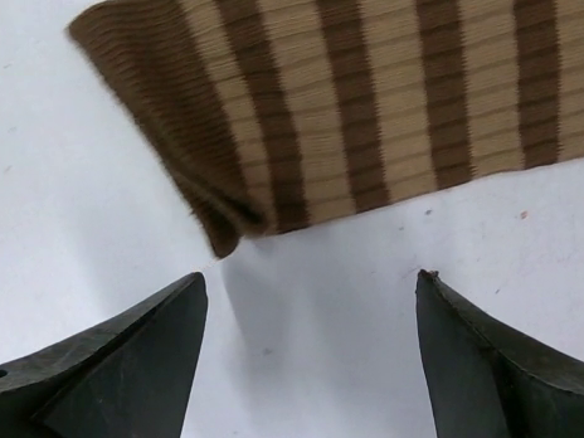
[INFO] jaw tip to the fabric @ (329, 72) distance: 6.2 centimetres.
